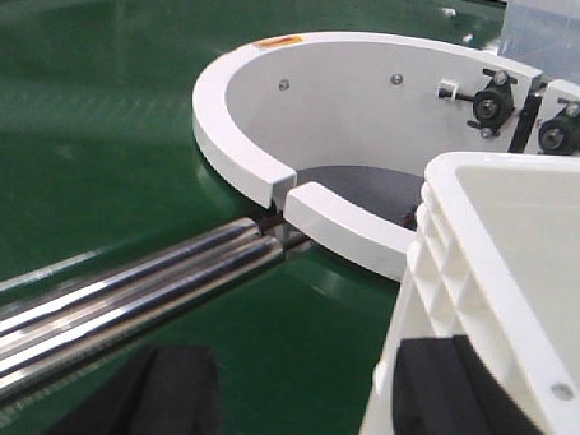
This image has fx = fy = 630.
Question: What distance is there between the surface at (x=228, y=206) and the surface at (x=199, y=92)?
(A) 10.3 centimeters (B) 20.1 centimeters
Answer: B

Question: In this picture, how far from the camera is the surface at (x=442, y=203)?
(A) 29.1 centimeters (B) 63.0 centimeters (C) 13.5 centimeters (D) 6.2 centimeters
Answer: A

Question: Which is the more distant of the surface at (x=128, y=28) and the surface at (x=12, y=300)?
(A) the surface at (x=12, y=300) (B) the surface at (x=128, y=28)
Answer: B

Question: Tell me how far it is between the surface at (x=128, y=28) and the surface at (x=12, y=300).
(A) 102.5 centimeters (B) 158.4 centimeters (C) 66.3 centimeters (D) 42.9 centimeters
Answer: C

Question: Nearer to camera: the surface at (x=120, y=347), or the surface at (x=228, y=206)?
(A) the surface at (x=228, y=206) (B) the surface at (x=120, y=347)
Answer: B

Question: Can you tell how far the surface at (x=199, y=92) is from the camera?
(A) 120.6 centimeters (B) 184.6 centimeters (C) 282.6 centimeters (D) 78.8 centimeters
Answer: D

Question: If you stretched a string from the surface at (x=442, y=203) straight to the surface at (x=449, y=114), how long would it be?
(A) 159.6 centimeters (B) 110.6 centimeters (C) 76.7 centimeters (D) 53.2 centimeters
Answer: C

